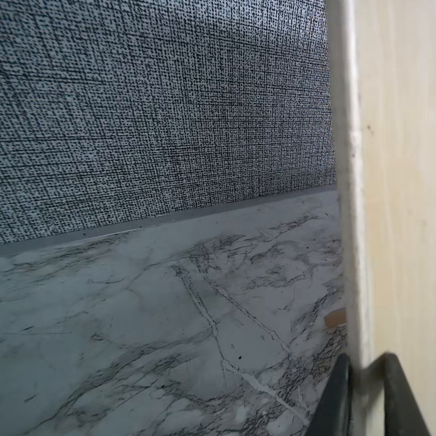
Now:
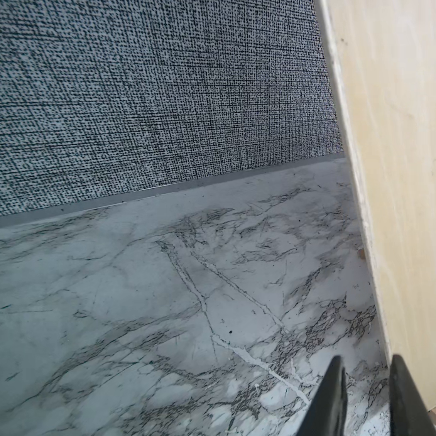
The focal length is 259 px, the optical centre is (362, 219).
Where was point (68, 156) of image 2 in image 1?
[96, 184]
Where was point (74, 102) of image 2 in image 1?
[107, 137]
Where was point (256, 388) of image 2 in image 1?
[263, 416]
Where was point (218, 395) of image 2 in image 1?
[227, 422]
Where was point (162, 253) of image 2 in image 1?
[176, 277]
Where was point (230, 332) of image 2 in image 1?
[240, 357]
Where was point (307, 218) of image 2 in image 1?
[314, 245]
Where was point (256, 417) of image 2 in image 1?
out of view
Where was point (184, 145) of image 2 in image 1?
[201, 175]
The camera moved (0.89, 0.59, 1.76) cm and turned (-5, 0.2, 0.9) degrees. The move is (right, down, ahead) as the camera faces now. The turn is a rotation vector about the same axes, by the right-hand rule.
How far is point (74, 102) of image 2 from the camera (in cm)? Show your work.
In image 1: (107, 137)
Lens distortion: small, but non-square pixels can throw off triangulation
Depth: about 30.6 cm
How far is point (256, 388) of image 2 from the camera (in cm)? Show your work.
In image 1: (263, 416)
Lens distortion: small, but non-square pixels can throw off triangulation
Depth: about 26.5 cm
